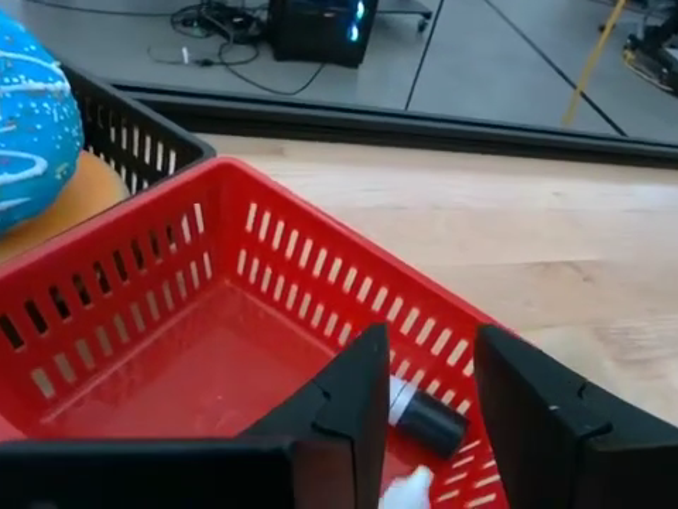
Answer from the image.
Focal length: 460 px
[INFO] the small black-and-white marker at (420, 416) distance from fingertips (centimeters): 7.1
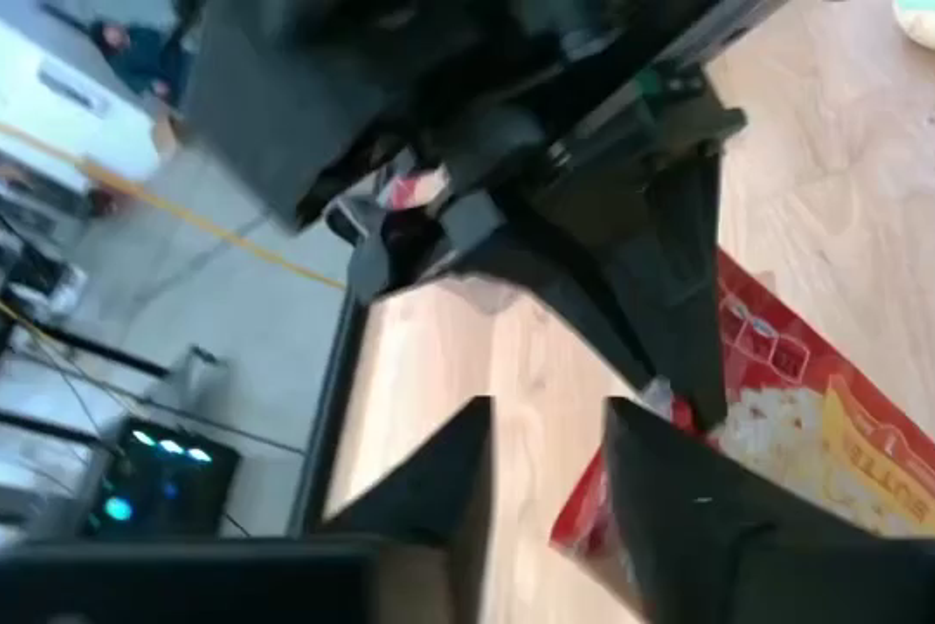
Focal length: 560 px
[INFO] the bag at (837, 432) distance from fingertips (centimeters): 9.0
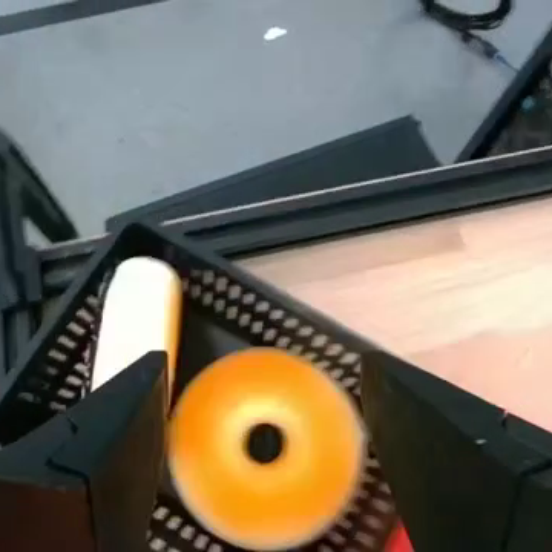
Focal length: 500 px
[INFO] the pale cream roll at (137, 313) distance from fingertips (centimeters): 7.2
